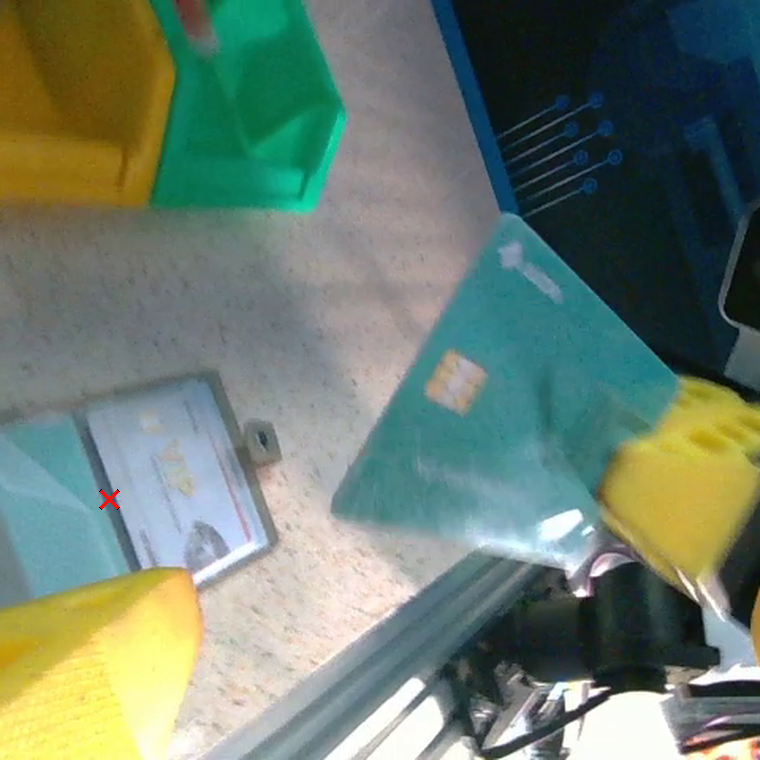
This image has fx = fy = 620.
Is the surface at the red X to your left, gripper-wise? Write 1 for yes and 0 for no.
1

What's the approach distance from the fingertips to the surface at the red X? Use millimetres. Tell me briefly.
Roughly 144mm.

